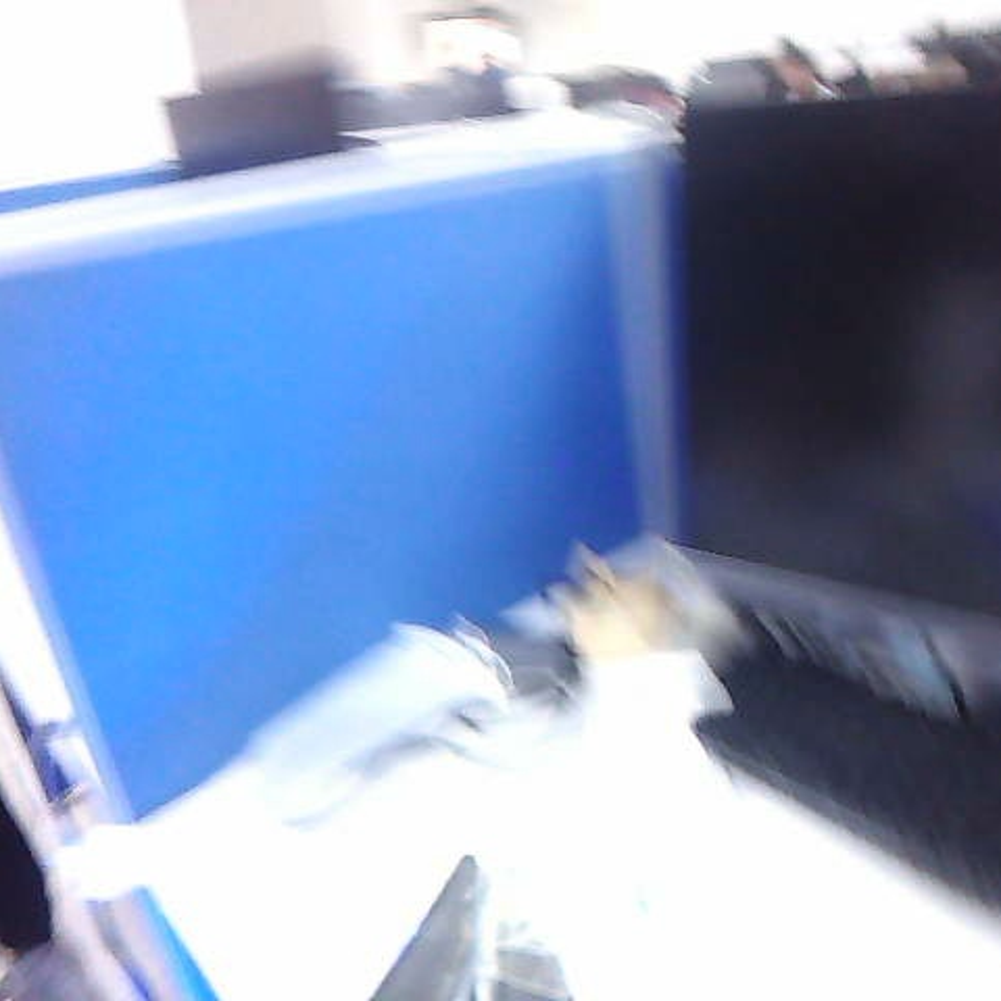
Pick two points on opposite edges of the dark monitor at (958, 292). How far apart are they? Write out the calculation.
Actual size: about 29.4 cm
Edge pixels: (958, 94), (958, 607)
Size in pixels = 607 - 94 = 513 px
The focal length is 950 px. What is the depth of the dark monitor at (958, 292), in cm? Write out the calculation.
Distance = focal length * actual size / size in pixels = 950 * 29.4 / 513 = 54.4 cm
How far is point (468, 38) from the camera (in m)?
2.915
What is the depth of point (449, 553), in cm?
88.5
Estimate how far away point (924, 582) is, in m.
0.593
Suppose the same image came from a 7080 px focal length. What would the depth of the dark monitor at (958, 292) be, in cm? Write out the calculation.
Distance = focal length * actual size / size in pixels = 7080 * 29.4 / 513 = 405.8 cm
